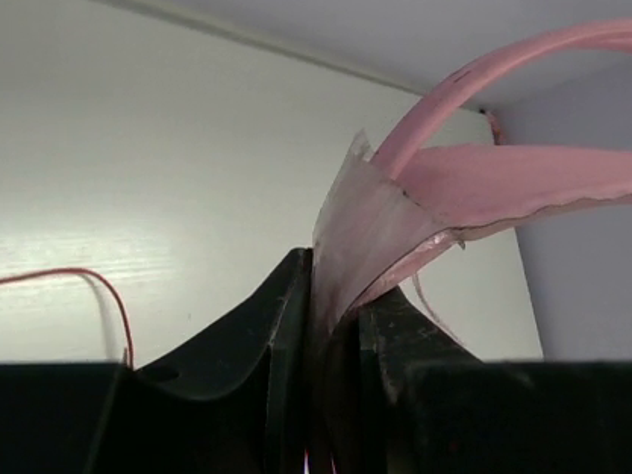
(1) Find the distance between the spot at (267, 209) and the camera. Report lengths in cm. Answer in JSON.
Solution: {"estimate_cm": 60.1}
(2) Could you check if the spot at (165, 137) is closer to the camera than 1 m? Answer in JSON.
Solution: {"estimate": true}
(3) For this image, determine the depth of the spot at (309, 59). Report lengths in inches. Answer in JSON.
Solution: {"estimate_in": 27.7}
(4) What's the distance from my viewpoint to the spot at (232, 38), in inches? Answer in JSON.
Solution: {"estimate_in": 24.4}
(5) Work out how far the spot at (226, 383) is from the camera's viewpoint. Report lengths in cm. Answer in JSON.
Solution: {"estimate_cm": 7.2}
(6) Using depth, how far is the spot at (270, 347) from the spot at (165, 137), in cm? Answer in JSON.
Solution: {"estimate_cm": 47.5}
